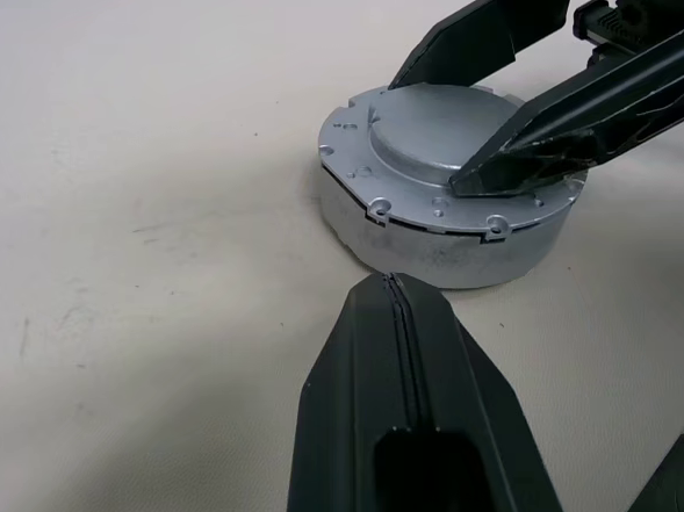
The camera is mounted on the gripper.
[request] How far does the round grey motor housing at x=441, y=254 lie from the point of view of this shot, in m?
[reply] 0.135 metres
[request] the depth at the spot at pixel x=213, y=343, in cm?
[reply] 13.3 centimetres
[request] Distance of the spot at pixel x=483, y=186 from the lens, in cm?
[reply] 12.8 centimetres
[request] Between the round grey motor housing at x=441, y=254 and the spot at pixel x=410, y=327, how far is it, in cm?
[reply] 7.0 centimetres
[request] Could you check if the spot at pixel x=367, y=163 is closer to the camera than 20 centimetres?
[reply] yes
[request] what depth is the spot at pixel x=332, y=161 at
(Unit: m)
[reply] 0.147 metres
